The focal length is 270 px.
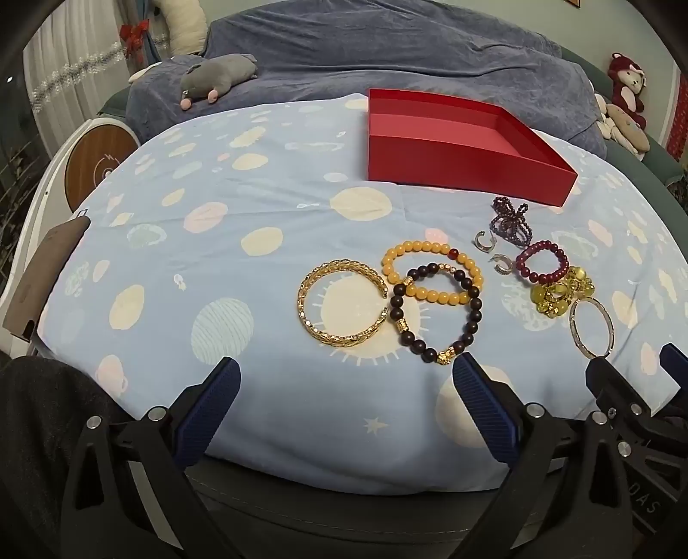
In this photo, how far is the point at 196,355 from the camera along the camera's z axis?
0.468 feet

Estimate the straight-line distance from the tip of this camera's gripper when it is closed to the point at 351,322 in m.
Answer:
0.028

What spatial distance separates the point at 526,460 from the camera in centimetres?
4.3

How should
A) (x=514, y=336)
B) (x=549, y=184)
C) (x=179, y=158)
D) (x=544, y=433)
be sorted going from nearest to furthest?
(x=544, y=433)
(x=514, y=336)
(x=549, y=184)
(x=179, y=158)

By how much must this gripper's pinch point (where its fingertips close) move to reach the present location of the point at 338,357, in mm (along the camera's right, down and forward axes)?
(-3, 9, 12)

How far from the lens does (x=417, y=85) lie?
29.81 inches

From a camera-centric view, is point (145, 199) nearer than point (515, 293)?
No

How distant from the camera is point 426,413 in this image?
0.120 m

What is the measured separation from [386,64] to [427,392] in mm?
1359

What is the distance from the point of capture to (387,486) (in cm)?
10.2

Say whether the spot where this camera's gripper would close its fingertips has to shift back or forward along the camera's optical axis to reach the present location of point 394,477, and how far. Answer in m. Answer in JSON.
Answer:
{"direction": "back", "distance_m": 0.029}

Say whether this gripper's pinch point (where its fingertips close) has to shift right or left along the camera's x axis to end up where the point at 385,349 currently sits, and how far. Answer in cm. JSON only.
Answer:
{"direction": "right", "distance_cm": 2.3}

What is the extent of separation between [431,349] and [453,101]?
422mm

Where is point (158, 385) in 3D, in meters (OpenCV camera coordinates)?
(-0.118, 0.067, 0.128)

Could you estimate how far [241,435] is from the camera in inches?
4.52

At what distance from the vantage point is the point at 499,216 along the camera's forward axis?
20.3cm

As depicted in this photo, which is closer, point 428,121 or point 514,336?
point 514,336

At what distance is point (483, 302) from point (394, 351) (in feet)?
0.236

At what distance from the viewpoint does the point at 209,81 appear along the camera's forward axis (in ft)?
2.457

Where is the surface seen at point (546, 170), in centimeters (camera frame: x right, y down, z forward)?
(21.0, -11.4, 19.8)

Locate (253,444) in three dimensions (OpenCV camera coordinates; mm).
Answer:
(-48, 86, 112)

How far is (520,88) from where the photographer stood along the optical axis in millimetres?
786

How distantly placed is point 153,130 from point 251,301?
1234 mm

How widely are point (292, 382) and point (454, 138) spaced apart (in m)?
0.377

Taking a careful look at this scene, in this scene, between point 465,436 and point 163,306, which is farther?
point 163,306

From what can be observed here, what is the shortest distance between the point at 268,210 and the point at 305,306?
0.108 m

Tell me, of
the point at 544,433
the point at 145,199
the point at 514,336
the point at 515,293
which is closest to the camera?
the point at 544,433
